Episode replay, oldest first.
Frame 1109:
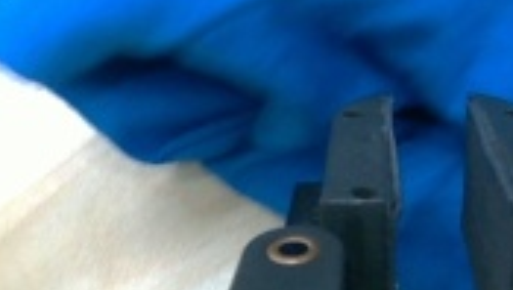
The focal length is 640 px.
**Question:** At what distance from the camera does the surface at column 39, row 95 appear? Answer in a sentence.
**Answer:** From the viewpoint of this photo, the surface at column 39, row 95 is 0.174 m away.

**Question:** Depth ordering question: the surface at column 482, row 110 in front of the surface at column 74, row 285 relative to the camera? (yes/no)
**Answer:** yes

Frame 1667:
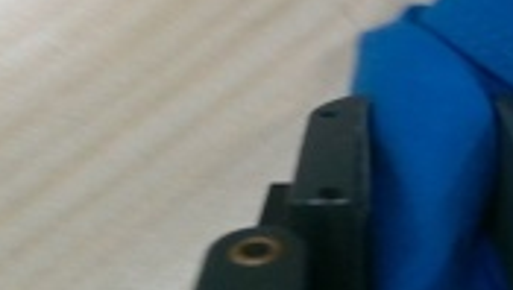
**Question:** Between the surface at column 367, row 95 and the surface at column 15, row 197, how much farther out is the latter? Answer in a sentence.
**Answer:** The offset in depth of the surface at column 15, row 197 relative to the surface at column 367, row 95 is 0.031 m.

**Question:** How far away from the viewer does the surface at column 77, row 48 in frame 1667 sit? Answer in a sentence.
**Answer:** The surface at column 77, row 48 in frame 1667 sits 0.141 m from the camera.

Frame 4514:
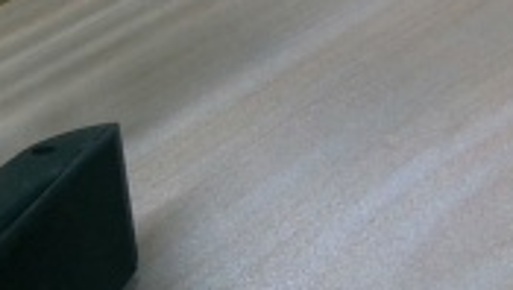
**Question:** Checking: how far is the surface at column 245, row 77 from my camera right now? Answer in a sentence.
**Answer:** The distance from the camera to the surface at column 245, row 77 comes out to 0.118 m.

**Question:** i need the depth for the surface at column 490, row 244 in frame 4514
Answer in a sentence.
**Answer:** The depth at the surface at column 490, row 244 in frame 4514 is 0.095 m.

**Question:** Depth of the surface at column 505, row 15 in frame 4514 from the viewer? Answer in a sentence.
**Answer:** By my estimate, the surface at column 505, row 15 in frame 4514 is 0.116 m from the camera.

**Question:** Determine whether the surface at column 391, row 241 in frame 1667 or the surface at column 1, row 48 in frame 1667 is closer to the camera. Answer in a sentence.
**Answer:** Between the surface at column 1, row 48 in frame 1667 and the surface at column 391, row 241 in frame 1667, the nearer to the camera turns out to be the surface at column 391, row 241 in frame 1667.

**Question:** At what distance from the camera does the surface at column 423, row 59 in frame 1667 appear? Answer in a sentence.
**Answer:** The surface at column 423, row 59 in frame 1667 lies at roughly 0.101 m from the camera.

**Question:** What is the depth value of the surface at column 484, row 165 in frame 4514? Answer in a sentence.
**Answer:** The camera is separated from the surface at column 484, row 165 in frame 4514 by 0.102 m.

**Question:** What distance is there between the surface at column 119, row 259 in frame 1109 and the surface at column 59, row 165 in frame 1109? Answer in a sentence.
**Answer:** The direct distance between the surface at column 119, row 259 in frame 1109 and the surface at column 59, row 165 in frame 1109 works out to 0.030 m.

